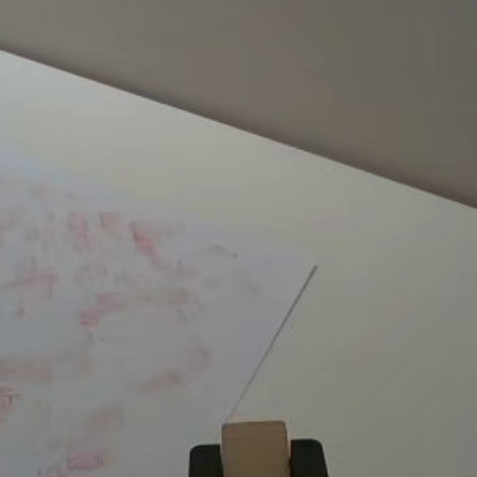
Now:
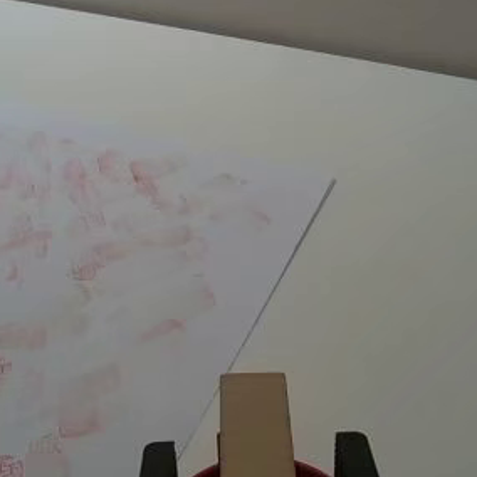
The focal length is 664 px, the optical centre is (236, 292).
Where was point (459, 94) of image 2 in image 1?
[420, 206]
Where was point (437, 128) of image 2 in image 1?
[403, 232]
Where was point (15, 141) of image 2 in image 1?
[20, 187]
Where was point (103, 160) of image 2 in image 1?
[104, 217]
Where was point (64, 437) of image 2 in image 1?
[71, 469]
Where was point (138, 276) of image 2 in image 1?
[139, 327]
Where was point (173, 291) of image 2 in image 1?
[172, 345]
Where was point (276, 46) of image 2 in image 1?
[260, 138]
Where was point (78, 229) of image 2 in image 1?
[81, 277]
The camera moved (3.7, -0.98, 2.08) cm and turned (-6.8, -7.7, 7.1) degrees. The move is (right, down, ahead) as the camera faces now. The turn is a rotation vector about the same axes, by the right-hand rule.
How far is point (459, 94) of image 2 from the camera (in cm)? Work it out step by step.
Match in image 1: (420, 206)
Lens distortion: small
Corrected for the turn = (420, 206) rotated by (6.8, 7.7, -7.1) degrees = (508, 88)
Disparity in x = 508 - 459 = 49 px
Pixels from centre = 508 - 236 = 272 px
Depth = (focal length × move right - pixels from centre × move ahead) / disparity = (664 × 3.7 - 272 × 2.08) / 49 = (2456.8 - 565.76) / 49 = 1891.04 / 49 = 38.6 cm
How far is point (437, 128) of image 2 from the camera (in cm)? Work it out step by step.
Match in image 1: (403, 232)
Lens distortion: small
Corrected for the turn = (403, 232) rotated by (6.8, 7.7, -7.1) degrees = (492, 119)
Disparity in x = 492 - 437 = 55 px
Pixels from centre = 492 - 236 = 256 px
Depth = (focal length × move right - pixels from centre × move ahead) / disparity = (664 × 3.7 - 256 × 2.08) / 55 = (2456.8 - 532.48) / 55 = 1924.32 / 55 = 35.0 cm
